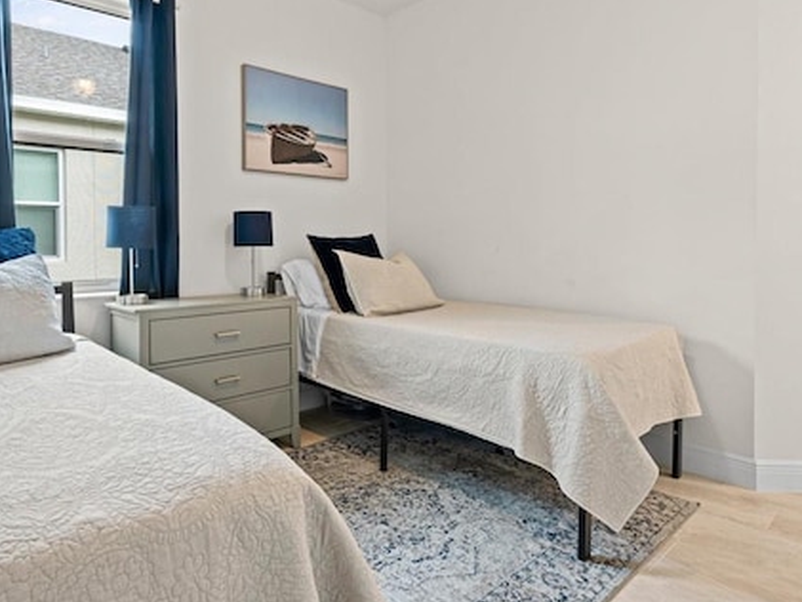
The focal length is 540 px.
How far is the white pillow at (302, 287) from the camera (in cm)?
312.5
